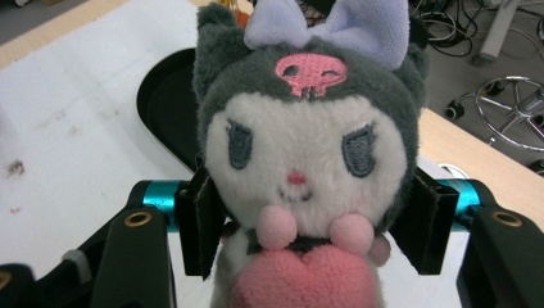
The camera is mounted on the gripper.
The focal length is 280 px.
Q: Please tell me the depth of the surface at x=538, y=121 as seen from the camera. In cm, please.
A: 103.9 cm
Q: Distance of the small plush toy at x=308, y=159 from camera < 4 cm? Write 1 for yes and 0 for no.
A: 0
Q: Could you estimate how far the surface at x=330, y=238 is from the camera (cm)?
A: 6.4 cm
